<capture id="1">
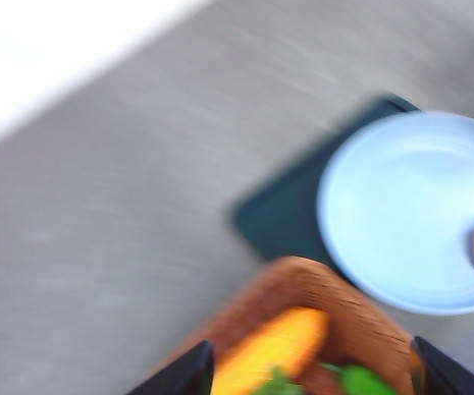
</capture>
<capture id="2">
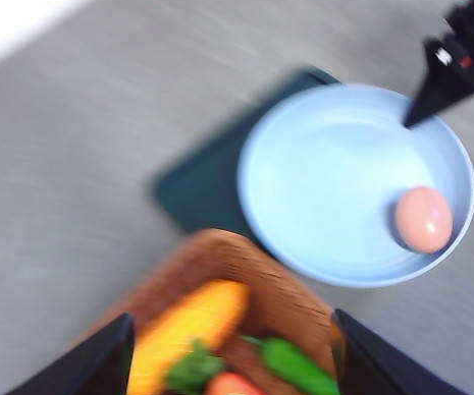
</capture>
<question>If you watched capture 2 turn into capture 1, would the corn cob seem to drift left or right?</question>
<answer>right</answer>
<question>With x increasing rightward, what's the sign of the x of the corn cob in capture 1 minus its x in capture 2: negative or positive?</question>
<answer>positive</answer>
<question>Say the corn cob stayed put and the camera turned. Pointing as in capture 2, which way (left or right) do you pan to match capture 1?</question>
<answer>left</answer>
